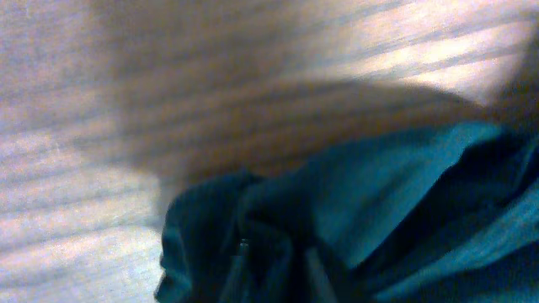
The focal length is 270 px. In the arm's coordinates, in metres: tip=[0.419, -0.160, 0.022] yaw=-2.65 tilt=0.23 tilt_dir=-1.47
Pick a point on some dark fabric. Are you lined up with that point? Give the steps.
Dark fabric: pixel (431, 204)
Going straight down, the gripper lands at: (269, 248)
Gap right in the picture ~ 0.066 m
Gap up in the picture ~ 0.010 m
Picture right, in the arm's axes = (cos(yaw), sin(yaw)) = (cos(-2.65), sin(-2.65)) = (-0.882, -0.472)
Picture up, in the arm's axes = (-sin(yaw), cos(yaw)) = (0.472, -0.882)
Move = gap right * picture right + gap up * picture up = 0.066 * (-0.882, -0.472) + 0.010 * (0.472, -0.882) = (-0.053, -0.040) m
New position = tip + move = (0.419, -0.160) + (-0.053, -0.040) = (0.366, -0.200) m
Distance to move = sqrt((-0.053)**2 + (-0.040)**2) = 0.066 m
Lined up (within 0.02 m)? 0.066 >= 0.02, so no
